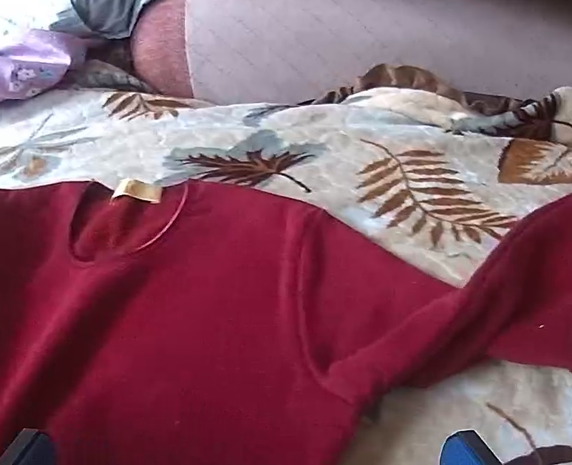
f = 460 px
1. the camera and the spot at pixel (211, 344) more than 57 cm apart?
no
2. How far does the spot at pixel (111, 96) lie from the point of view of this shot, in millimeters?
roughly 545 mm
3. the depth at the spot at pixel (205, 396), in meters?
roughly 0.233 m
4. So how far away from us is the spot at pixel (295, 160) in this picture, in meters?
roughly 0.433 m
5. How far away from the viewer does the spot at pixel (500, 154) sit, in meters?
roughly 0.450 m
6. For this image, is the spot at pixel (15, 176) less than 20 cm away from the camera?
no
